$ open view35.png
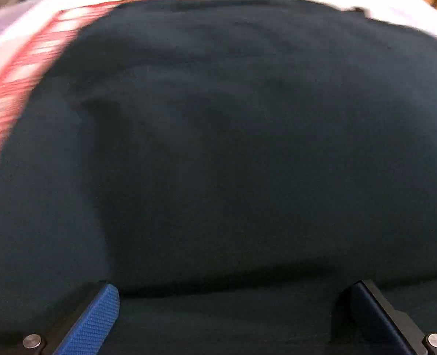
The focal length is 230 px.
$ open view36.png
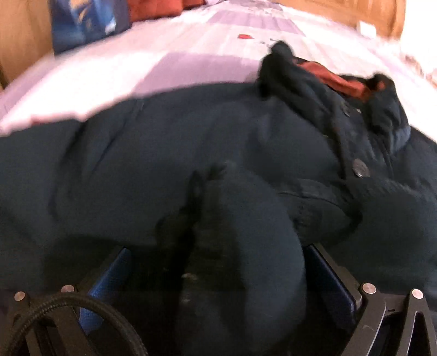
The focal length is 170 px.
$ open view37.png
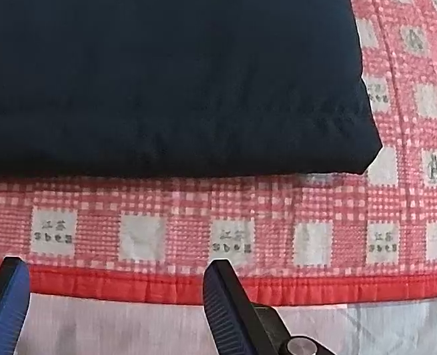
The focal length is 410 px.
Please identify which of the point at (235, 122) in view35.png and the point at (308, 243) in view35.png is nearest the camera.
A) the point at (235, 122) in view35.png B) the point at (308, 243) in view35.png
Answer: B)
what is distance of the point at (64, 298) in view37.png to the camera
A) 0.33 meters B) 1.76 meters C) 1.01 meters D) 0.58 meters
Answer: A)
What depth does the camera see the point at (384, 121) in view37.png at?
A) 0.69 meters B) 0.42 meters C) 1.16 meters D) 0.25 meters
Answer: B)
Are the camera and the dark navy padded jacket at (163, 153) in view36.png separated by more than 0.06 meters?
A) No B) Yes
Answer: B)
